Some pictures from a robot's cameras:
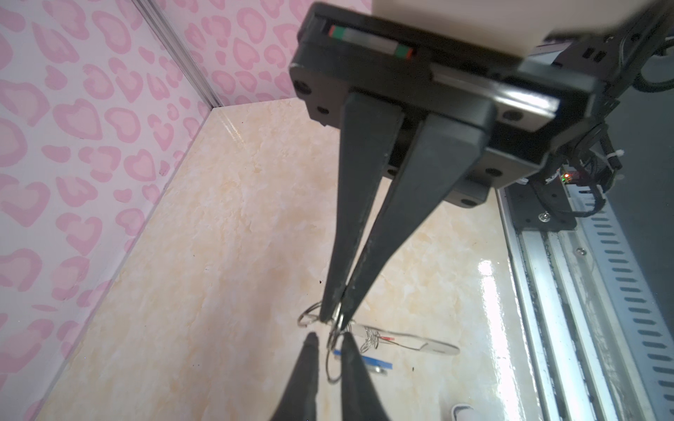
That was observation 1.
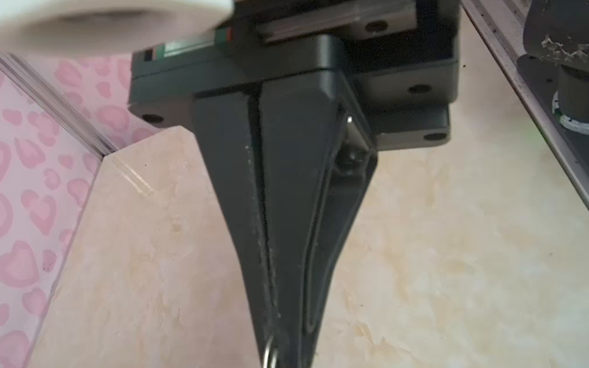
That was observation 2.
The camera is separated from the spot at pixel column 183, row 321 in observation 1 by 400 millimeters.
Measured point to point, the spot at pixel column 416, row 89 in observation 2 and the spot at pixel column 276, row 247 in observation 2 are 65 millimeters apart.
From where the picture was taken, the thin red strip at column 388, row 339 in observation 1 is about 313 millimeters away.
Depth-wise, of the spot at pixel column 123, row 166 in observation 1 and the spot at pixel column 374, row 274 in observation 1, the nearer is the spot at pixel column 374, row 274 in observation 1.
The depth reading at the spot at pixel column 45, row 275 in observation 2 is 635 millimeters.
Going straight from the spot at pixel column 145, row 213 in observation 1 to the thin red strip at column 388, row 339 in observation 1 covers 605 millimeters.
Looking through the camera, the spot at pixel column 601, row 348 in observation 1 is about 259 millimeters away.
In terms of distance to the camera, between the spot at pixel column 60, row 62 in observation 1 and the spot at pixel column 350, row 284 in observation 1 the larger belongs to the spot at pixel column 60, row 62 in observation 1.
